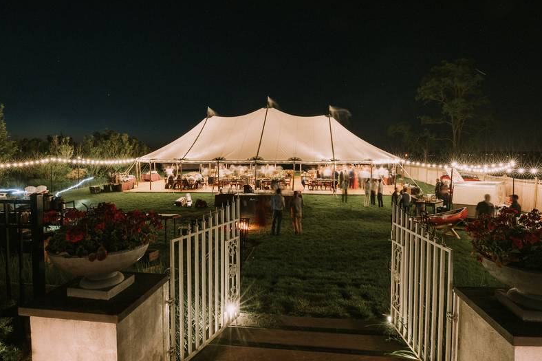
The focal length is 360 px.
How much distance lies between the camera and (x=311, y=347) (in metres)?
2.96

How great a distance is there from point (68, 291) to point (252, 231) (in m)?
6.56

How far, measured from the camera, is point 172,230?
900cm

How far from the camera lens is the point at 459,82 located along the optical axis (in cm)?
2438

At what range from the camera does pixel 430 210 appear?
1130 cm

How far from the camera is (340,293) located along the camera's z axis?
455cm

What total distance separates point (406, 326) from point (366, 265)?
8.75 feet

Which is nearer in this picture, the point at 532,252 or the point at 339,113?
the point at 532,252

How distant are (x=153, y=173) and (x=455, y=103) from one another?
20.9 m

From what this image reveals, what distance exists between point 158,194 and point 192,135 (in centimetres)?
327

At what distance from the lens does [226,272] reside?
346 cm

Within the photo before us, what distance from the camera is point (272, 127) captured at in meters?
16.1

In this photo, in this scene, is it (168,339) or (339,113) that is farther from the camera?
(339,113)

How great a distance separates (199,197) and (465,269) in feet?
37.4

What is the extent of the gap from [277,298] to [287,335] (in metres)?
1.12

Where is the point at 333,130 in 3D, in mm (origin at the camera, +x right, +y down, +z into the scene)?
(2902, -2280, 16225)

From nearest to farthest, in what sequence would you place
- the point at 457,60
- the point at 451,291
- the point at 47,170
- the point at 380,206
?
1. the point at 451,291
2. the point at 380,206
3. the point at 47,170
4. the point at 457,60

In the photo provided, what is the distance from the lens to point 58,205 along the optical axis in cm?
779

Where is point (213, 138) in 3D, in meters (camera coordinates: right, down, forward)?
(-2.65, -1.95, 16.54)

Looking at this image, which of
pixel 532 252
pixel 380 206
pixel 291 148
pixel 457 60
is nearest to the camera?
pixel 532 252

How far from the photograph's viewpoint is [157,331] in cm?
248

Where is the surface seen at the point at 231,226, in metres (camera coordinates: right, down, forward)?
(-0.40, 0.47, 3.68)

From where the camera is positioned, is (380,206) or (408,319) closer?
(408,319)
